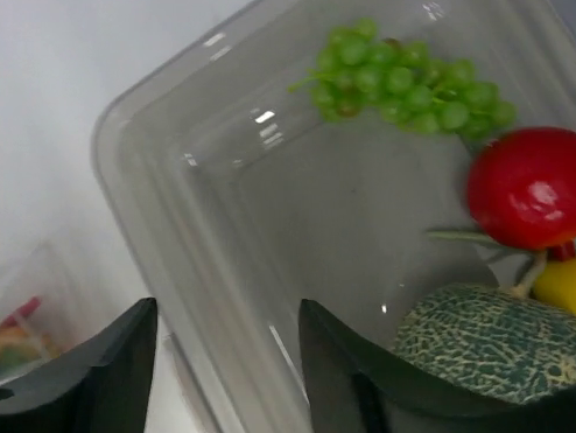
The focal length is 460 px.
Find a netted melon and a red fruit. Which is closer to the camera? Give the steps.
Netted melon: at (500, 344), depth ≈ 23.1 cm
Red fruit: at (534, 182), depth ≈ 26.3 cm
Compare the depths: 23.1 < 26.3
Answer: netted melon
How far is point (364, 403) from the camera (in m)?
0.08
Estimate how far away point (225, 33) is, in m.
0.30
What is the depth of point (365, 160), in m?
0.36
